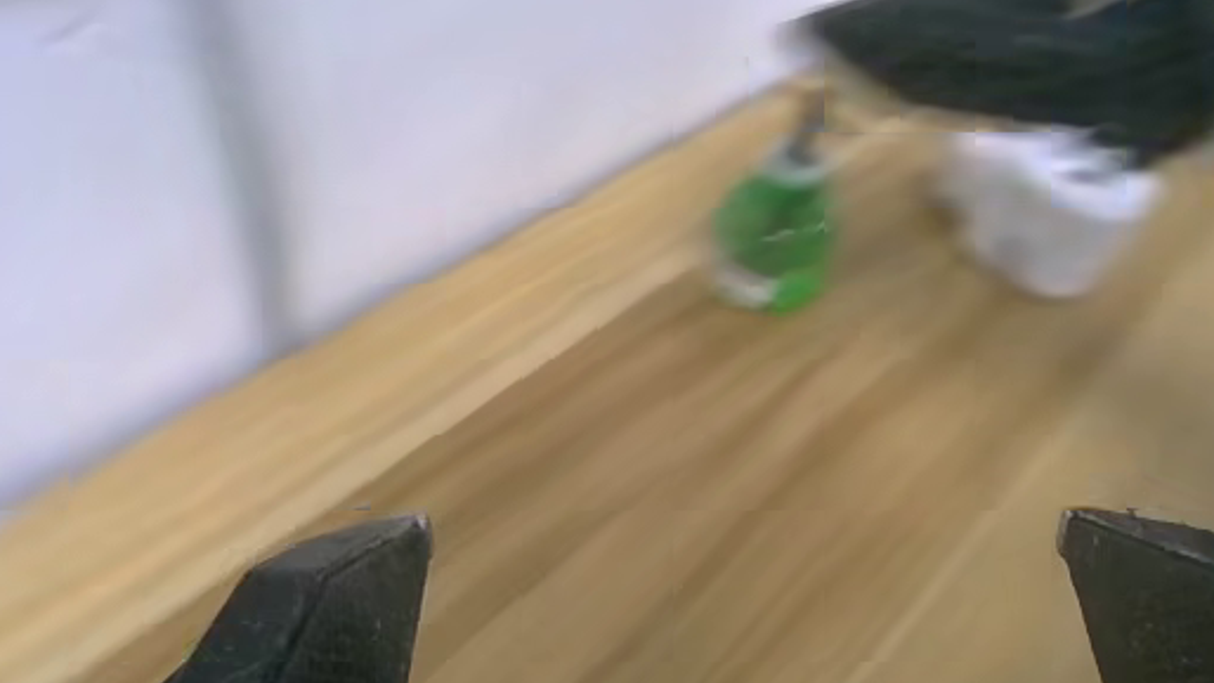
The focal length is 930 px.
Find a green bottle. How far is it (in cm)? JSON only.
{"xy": [771, 232], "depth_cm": 32.9}
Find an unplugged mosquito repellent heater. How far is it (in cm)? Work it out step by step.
Location: (1052, 209)
Opposite edges: (952, 138), (1123, 252)
Apparent span = √((1123 - 952)² + (252 - 138)²) = 206 px
Actual span ≈ 8.0 cm
Distance from the camera = focal length · actual span / apparent span = 930 · 8.0 / 206 = 36.1 cm
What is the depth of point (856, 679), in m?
0.267
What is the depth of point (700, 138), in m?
0.411
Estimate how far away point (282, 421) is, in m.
0.300
